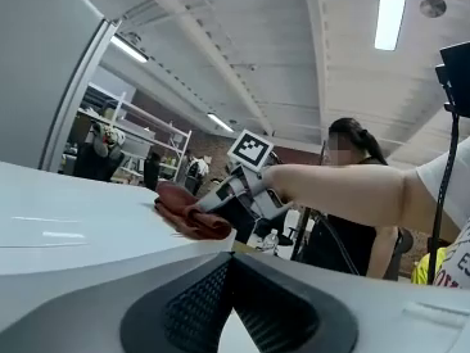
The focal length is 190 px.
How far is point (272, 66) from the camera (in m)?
2.709
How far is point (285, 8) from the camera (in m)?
1.659
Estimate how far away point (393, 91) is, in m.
2.175
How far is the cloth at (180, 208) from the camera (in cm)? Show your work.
Actual span ≈ 14.2 cm
Edges: (156, 190), (219, 239)
Span in the image = √((219 − 156)² + (239 − 190)²) = 80 px
Distance = focal length × actual span ÷ span in the image = 190 × 14.2 ÷ 80 = 33.7 cm
